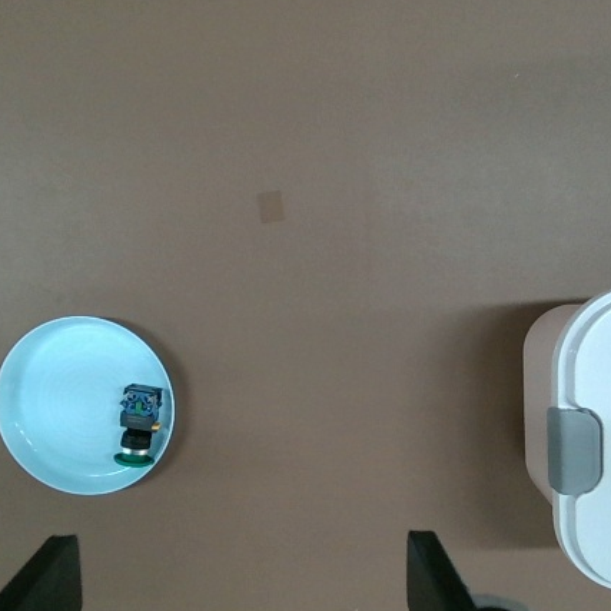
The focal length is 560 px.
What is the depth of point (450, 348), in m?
0.556
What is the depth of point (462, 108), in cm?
53.0
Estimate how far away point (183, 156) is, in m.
0.545
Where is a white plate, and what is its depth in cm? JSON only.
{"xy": [66, 374], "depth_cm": 57.1}
